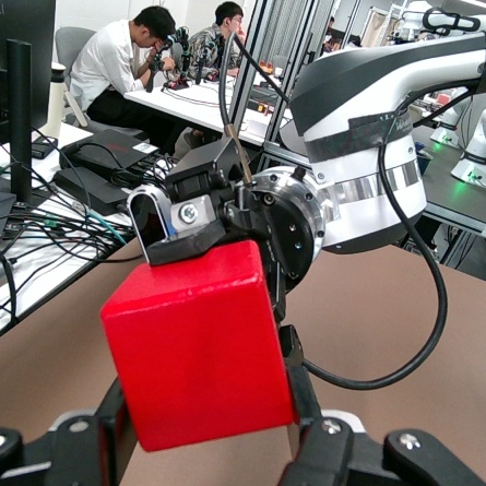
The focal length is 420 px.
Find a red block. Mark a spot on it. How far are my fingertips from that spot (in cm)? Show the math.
Where the fingertips would meet: at (215, 388), depth ≈ 16.4 cm
Red block: at (190, 328), depth ≈ 12.4 cm
Forward = object depth - fingertip depth = 12.4 - 16.4 = -4.0 cm
Right of the fingertips ≈ -0.5 cm
Down from the fingertips ≈ -3.3 cm
Distance = √(forward² + right² + down²) = √((-4.0)² + (-0.5)² + (-3.3)²) = 5.2 cm
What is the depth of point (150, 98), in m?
2.267
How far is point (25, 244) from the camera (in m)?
0.791
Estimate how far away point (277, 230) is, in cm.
30.9
